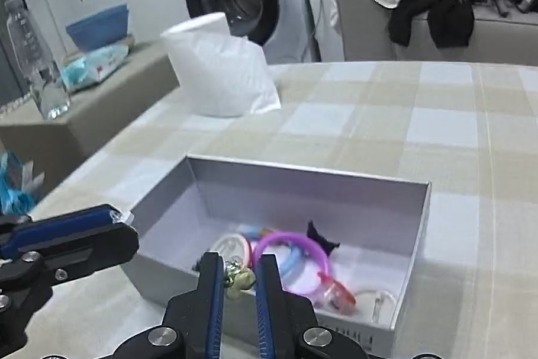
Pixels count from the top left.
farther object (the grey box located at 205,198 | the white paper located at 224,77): the white paper
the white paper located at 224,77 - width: 12.4 centimeters
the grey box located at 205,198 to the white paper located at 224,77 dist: 22.8 centimeters
